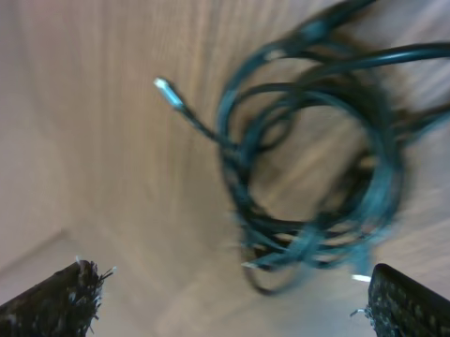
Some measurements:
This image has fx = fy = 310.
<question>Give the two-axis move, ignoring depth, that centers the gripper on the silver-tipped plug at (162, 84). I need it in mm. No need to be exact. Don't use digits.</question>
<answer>Left by sixty-eight millimetres, up by twenty-six millimetres</answer>
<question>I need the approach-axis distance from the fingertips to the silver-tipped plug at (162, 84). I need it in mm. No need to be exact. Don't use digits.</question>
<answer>Two hundred millimetres</answer>
